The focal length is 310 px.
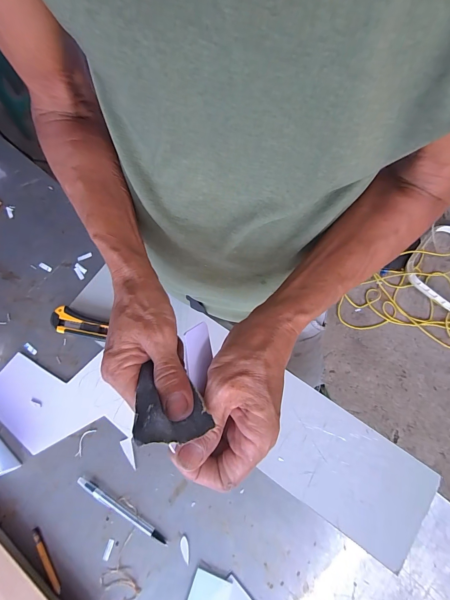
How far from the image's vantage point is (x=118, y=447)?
459 millimetres

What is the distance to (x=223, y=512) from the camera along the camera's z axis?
43.3 cm

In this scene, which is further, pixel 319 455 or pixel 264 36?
pixel 319 455

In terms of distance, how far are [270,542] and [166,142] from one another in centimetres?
49.9

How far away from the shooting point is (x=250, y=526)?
1.396 ft

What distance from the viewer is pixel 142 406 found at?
0.213m

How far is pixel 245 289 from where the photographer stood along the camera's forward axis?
13.26 inches

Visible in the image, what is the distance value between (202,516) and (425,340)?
45.77 inches

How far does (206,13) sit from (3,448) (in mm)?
571

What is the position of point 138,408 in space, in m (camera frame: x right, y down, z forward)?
(-0.060, 0.075, 0.214)

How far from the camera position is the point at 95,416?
1.540ft

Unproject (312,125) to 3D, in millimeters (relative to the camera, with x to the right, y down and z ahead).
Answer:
(56, -113, 199)

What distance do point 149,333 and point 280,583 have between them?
1.346ft

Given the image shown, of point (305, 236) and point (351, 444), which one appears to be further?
point (351, 444)

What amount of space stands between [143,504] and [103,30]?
51.9 centimetres

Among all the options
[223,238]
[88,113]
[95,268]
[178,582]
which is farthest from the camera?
[95,268]

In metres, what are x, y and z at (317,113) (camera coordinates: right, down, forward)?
(0.057, -0.115, 0.190)

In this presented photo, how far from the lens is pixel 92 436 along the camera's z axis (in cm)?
46.3

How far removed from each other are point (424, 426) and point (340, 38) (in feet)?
4.405

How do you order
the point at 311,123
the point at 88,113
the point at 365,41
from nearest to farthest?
the point at 365,41 < the point at 311,123 < the point at 88,113

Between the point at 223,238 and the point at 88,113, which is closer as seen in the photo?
the point at 223,238

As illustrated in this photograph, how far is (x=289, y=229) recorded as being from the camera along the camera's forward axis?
0.956ft

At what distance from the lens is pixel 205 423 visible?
0.207 metres
